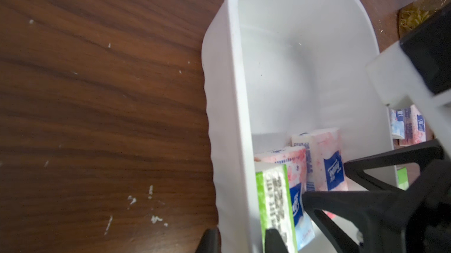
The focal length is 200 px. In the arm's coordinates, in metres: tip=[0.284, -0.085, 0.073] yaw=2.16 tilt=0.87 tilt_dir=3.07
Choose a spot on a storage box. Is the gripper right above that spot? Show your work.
Storage box: at (272, 21)
Spot straight below the gripper: (246, 231)
Error right in the image ≈ 0.055 m
Error up in the image ≈ 0.146 m
Image right, in the arm's axes = (cos(yaw), sin(yaw)) = (cos(2.16), sin(2.16)) = (-0.556, 0.831)
Image up, in the arm's axes = (-sin(yaw), cos(yaw)) = (-0.831, -0.556)
Move = error right × image right + error up × image up = 0.055 × (-0.556, 0.831) + 0.146 × (-0.831, -0.556) = (-0.152, -0.035) m
Target = tip + move = (0.284, -0.085) + (-0.152, -0.035) = (0.132, -0.120) m
Length of the move = √((-0.152)² + (-0.035)²) = 0.156 m
Lined up (within 0.02 m)? 0.156 ≥ 0.02, so no
